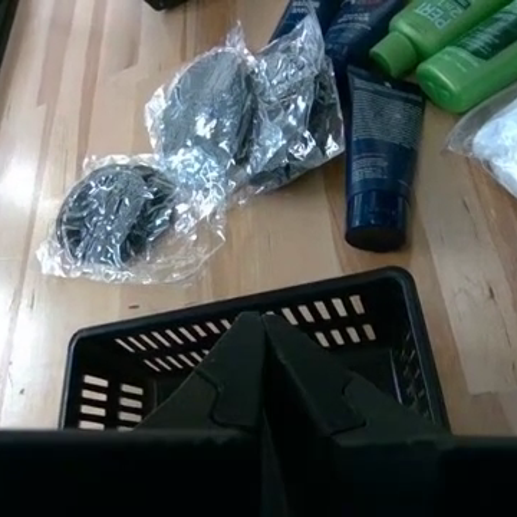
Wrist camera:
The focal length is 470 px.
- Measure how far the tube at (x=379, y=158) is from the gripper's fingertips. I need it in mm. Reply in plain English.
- The tube at (x=379, y=158) is located 142 mm from the end effector's fingertips.
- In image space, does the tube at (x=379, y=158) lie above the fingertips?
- Yes.
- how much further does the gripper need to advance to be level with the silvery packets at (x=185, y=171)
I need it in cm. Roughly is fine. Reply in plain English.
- To be level with the silvery packets at (x=185, y=171), the gripper must still advance 20 cm.
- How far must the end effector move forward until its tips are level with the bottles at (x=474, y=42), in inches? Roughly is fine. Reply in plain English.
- In the gripper's forward direction, the gap from the tips to the bottles at (x=474, y=42) measures 6 in.
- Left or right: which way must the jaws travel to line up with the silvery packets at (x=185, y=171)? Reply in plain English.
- The lateral correction needed for the silvery packets at (x=185, y=171) is to the left.
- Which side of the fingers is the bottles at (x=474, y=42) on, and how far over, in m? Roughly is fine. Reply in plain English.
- The lateral shift required before the jaws line up with the bottles at (x=474, y=42) is 0.11 m right.
